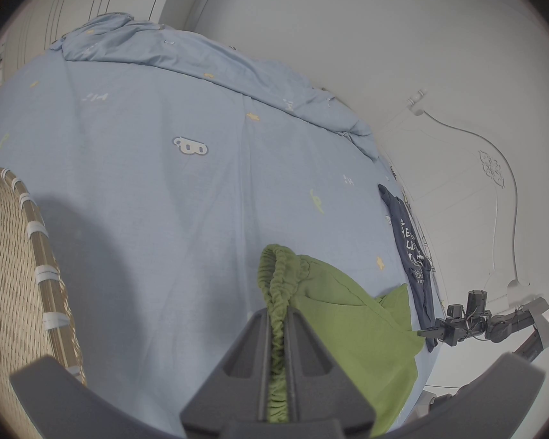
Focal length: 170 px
Q1. Need depth of the surface at (290, 144) from the camera.
A1. ~0.366 m

Q2. Depth estimate for the surface at (255, 296), please.
A2. ~0.171 m

Q3. How far off is the surface at (198, 150) from whoever took this picture?
A3. ~0.220 m

Q4. How far off is the surface at (294, 118) from whoever took this picture?
A4. ~0.462 m

Q5. camera to the surface at (353, 252) distance pls
A5. ~0.306 m

